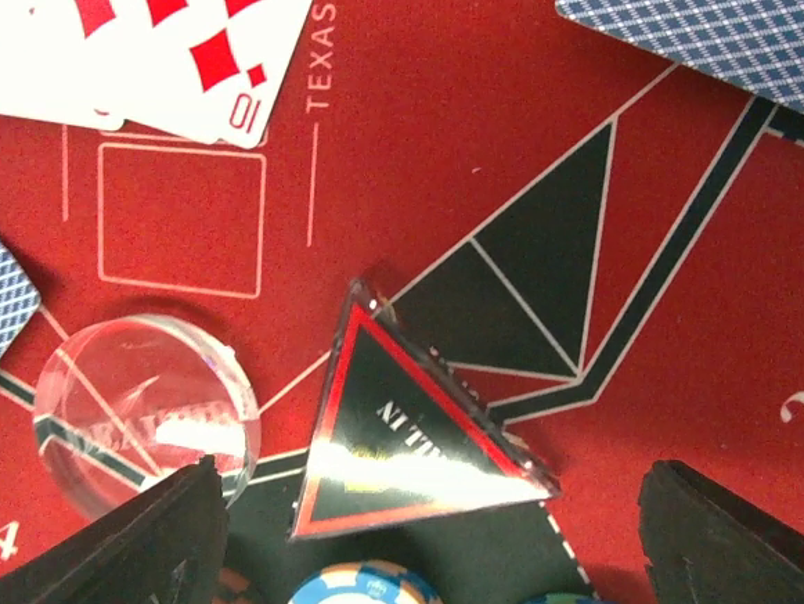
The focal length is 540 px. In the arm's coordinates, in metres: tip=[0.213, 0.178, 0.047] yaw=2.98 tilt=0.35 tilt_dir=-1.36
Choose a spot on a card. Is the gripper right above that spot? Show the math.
Card: at (8, 295)
Where the gripper would land: (447, 434)
Offset right in the picture: about -0.117 m
Offset up in the picture: about 0.030 m
Picture right, in the arm's axes = (cos(yaw), sin(yaw)) = (cos(2.98), sin(2.98)) = (-0.987, 0.161)
Picture up, in the arm's axes = (-sin(yaw), cos(yaw)) = (-0.161, -0.987)
Move = offset right * picture right + offset up * picture up = -0.117 * (-0.987, 0.161) + 0.030 * (-0.161, -0.987) = (0.111, -0.048) m
Goal = tip + move = (0.213, 0.178) + (0.111, -0.048) = (0.324, 0.130) m
Length of the move = sqrt(0.111^2 + (-0.048)^2) = 0.121 m
Lined up (within 0.02 m)? 0.121 >= 0.02, so no
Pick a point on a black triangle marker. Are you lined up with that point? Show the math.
Black triangle marker: at (408, 448)
Where the gripper would land: (447, 434)
Offset right in the picture: about -0.008 m
Offset up in the picture: about -0.004 m
Picture right, in the arm's axes = (cos(yaw), sin(yaw)) = (cos(2.98), sin(2.98)) = (-0.987, 0.161)
Picture up, in the arm's axes = (-sin(yaw), cos(yaw)) = (-0.161, -0.987)
Move = offset right * picture right + offset up * picture up = -0.008 * (-0.987, 0.161) + (-0.004) * (-0.161, -0.987) = (0.009, 0.003) m
Goal = tip + move = (0.213, 0.178) + (0.009, 0.003) = (0.222, 0.181) m
Length of the move = sqrt(0.009^2 + 0.003^2) = 0.009 m
Lined up (within 0.02 m)? 0.009 < 0.02, so yes
